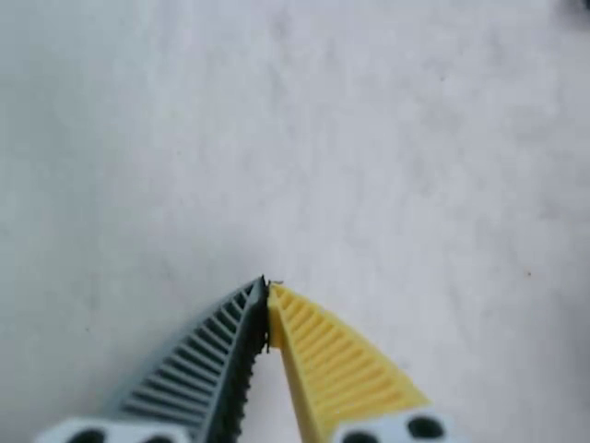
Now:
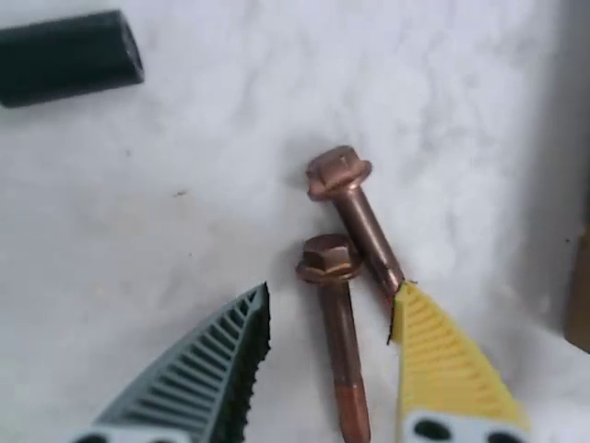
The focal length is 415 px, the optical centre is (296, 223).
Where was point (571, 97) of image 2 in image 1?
out of view
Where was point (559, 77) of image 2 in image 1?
out of view
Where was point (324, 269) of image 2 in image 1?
out of view
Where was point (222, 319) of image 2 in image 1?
on the gripper
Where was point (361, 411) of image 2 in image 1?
out of view
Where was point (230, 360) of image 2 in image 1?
on the gripper
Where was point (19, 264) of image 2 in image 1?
[557, 126]
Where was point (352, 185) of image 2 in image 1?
out of view
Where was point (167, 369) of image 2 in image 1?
on the gripper
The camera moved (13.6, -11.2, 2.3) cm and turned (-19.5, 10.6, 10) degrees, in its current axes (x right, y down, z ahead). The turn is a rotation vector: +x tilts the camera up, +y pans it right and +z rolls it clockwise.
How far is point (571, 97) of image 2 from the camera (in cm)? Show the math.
In image 1: out of view, so can't triangulate
Estimated depth ~ 13.9 cm
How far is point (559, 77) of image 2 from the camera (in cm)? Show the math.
In image 1: out of view, so can't triangulate
Estimated depth ~ 13.8 cm
